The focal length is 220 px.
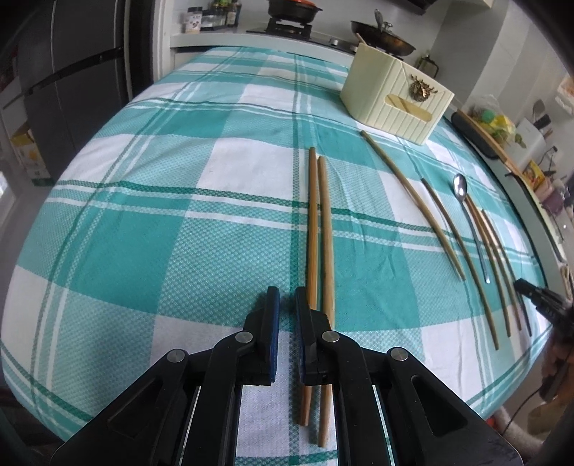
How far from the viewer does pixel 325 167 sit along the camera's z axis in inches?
7.93

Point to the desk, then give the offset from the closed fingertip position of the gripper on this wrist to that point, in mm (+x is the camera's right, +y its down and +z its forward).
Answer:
[143,222], offset (-99, -45, 1)

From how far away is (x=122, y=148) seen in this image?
0.167m

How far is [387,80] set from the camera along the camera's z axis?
0.227 meters

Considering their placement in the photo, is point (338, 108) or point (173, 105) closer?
point (173, 105)

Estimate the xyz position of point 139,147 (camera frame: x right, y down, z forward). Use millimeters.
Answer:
(-145, -89, 172)

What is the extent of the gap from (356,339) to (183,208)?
14.4 centimetres

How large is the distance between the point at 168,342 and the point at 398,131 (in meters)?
0.391

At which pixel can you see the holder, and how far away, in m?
[390, 96], 0.249 m

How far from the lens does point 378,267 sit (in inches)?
5.98

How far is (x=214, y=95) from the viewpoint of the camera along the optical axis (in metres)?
0.257

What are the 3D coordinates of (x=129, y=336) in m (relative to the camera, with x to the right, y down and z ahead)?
(-0.086, 0.055, 0.091)

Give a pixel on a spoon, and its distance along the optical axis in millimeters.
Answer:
(466,214), 233 millimeters

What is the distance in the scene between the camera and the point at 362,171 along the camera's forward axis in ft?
0.709

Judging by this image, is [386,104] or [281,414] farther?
[386,104]

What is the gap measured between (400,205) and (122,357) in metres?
0.255

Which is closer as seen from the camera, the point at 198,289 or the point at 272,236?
the point at 198,289

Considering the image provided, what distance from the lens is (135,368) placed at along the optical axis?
82 millimetres

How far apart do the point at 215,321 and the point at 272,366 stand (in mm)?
53

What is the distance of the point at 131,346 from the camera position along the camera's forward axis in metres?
0.088
